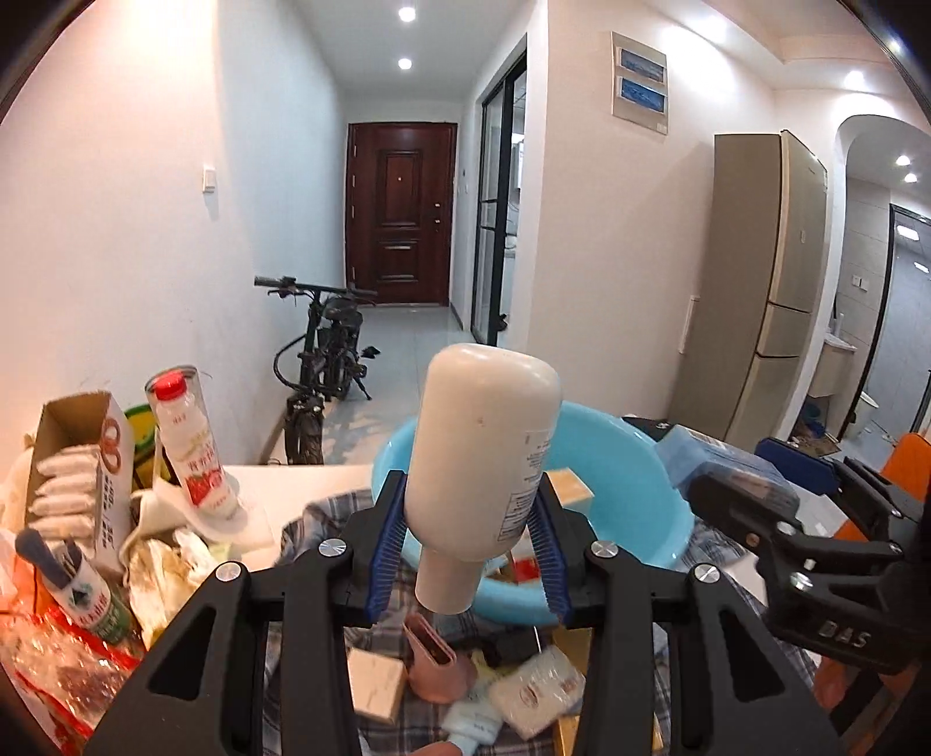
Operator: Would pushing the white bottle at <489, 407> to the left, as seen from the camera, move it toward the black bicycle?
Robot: yes
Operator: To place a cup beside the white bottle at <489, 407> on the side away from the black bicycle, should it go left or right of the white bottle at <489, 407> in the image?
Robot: right
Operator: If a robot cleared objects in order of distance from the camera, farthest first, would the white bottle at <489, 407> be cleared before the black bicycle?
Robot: no
